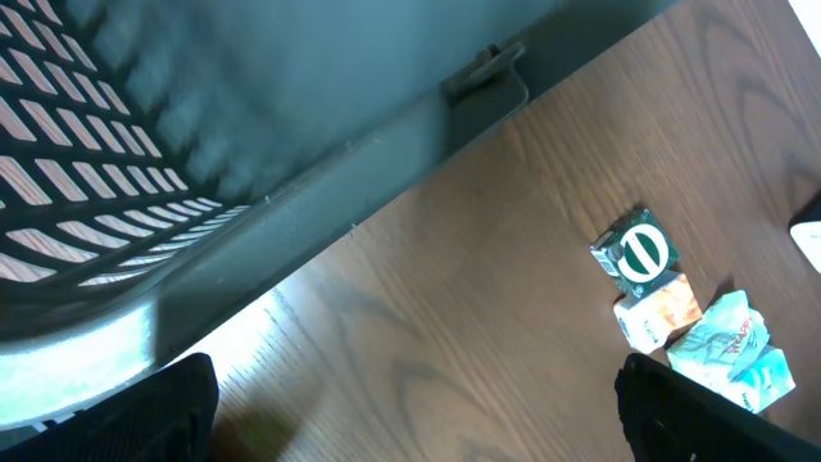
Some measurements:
Operator: How far left or right of the fingertips is the green box @ (634,250) (millimetres)? Use signs: + is right.
Robot: +212
Operator: Say the depth of the green box @ (634,250). Answer in millimetres.
Robot: 398
